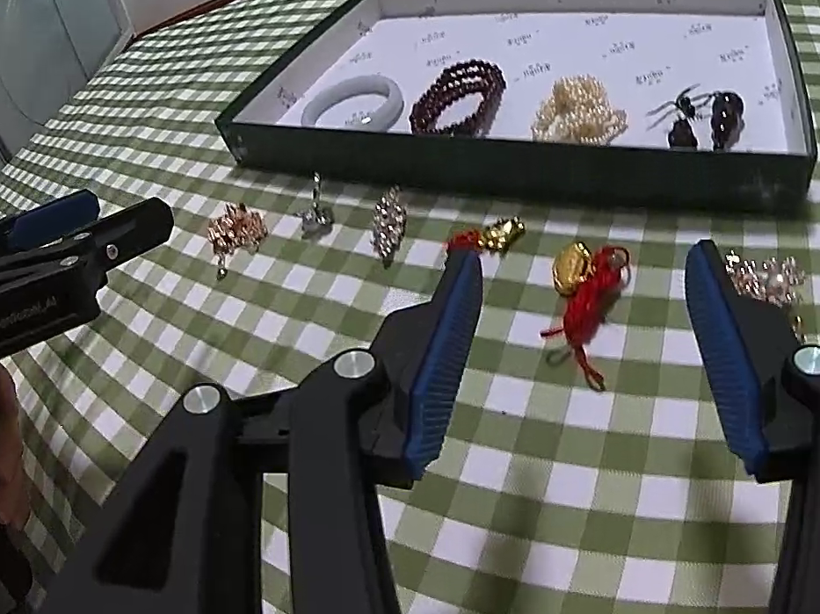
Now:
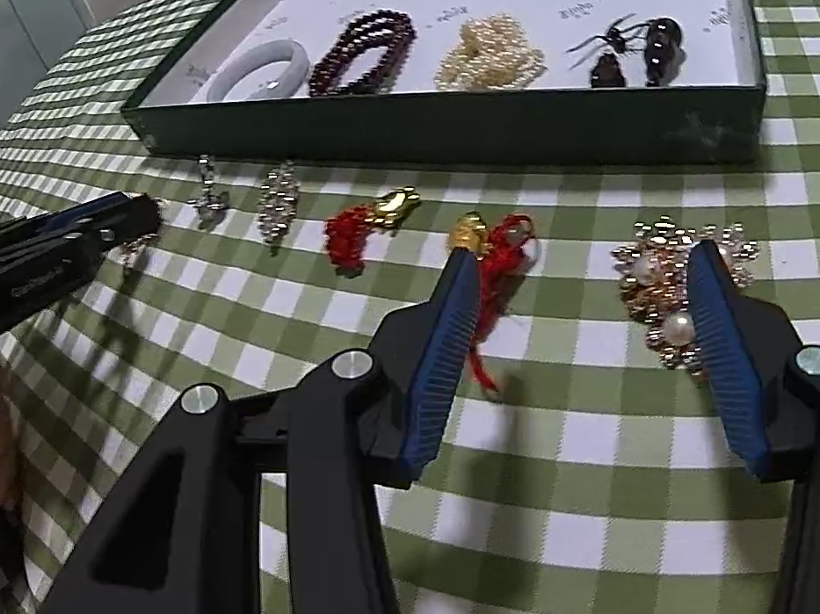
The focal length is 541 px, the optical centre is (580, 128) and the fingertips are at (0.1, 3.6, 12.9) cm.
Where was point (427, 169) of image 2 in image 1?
[528, 203]
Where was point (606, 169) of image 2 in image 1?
[682, 213]
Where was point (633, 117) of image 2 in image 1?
[705, 173]
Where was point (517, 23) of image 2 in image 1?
[600, 84]
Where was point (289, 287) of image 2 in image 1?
[404, 295]
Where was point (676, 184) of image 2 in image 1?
[738, 227]
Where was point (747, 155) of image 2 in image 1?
[794, 208]
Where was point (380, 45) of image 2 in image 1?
[477, 92]
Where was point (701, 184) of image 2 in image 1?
[758, 228]
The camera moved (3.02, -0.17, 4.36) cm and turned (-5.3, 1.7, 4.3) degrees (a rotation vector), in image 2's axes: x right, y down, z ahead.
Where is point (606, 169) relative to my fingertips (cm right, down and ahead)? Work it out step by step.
Same point in image 1: (682, 213)
Lens distortion: small
Without the rotation = (682, 213) rotated by (5.3, -1.7, -4.3) degrees = (669, 155)
Parallax in x = 669 - 606 = 63 px
Pixels from centre = 669 - 580 = 89 px
Depth = (focal length * move right - pixels from centre * move ahead) / parallax = (541 * 3.02 - 89 * 4.36) / 63 = (1633.82 - 388.04) / 63 = 1245.78 / 63 = 19.8 cm
Right of the camera = (x - centre x) * depth / focal length = (606 - 580) * 19.8 / 541 = 1.0 cm
Down from the camera = (y - centre y) * depth / focal length = (169 - 128) * 19.8 / 541 = 1.5 cm
From the fingertips = (right, down, depth) - fingertips = (1.0, 1.5, 19.8) - (0.1, 3.6, 12.9) = (0.9, -2.1, 6.9) cm
Is that point where the fingertips would close? no
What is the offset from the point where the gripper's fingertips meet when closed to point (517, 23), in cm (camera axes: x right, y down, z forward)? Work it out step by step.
Same point in image 1: (600, 84)
Lens distortion: small
Without the rotation = (600, 84) rotated by (5.3, -1.7, -4.3) degrees = (579, 32)
Parallax in x = 579 - 517 = 62 px
Pixels from centre = 579 - 580 = -1 px
Depth = (focal length * move right - pixels from centre * move ahead) / parallax = (541 * 3.02 - (-1) * 4.36) / 62 = (1633.82 - (-4.36)) / 62 = 1638.18 / 62 = 26.4 cm
Right of the camera ~ -3.2 cm
Down from the camera ~ -5.2 cm
From the fingertips = (right, down, depth) - fingertips = (-3.2, -5.2, 26.4) - (0.1, 3.6, 12.9) = (-3.3, -8.8, 13.5) cm
Is that point where the fingertips would close? no
